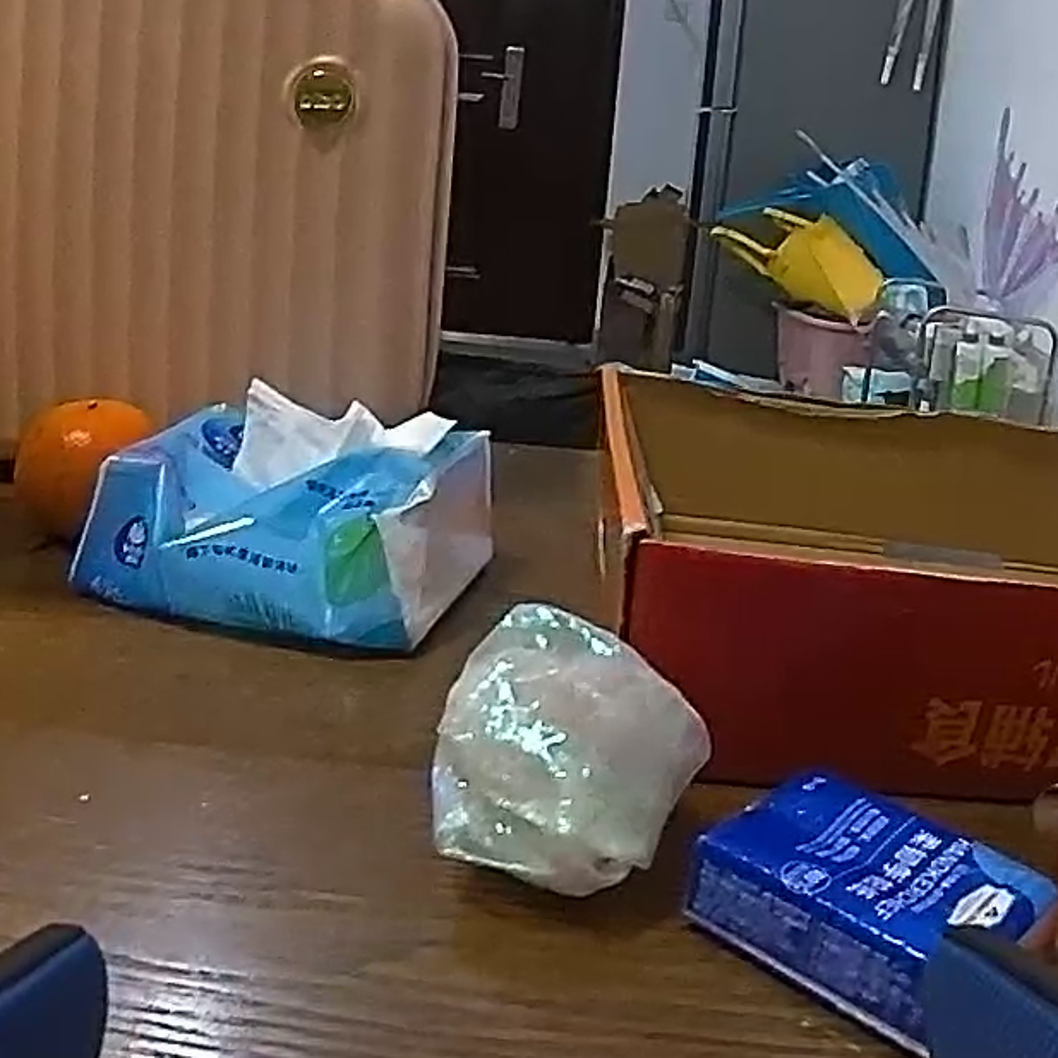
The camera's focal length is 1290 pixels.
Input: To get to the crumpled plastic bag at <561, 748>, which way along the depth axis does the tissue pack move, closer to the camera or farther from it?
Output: closer
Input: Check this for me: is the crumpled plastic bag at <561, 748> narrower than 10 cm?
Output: yep
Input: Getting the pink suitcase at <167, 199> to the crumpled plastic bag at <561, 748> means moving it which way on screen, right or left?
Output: right
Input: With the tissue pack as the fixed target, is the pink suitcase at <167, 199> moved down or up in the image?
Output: down
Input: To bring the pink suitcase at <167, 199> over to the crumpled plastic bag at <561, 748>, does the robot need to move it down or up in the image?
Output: down
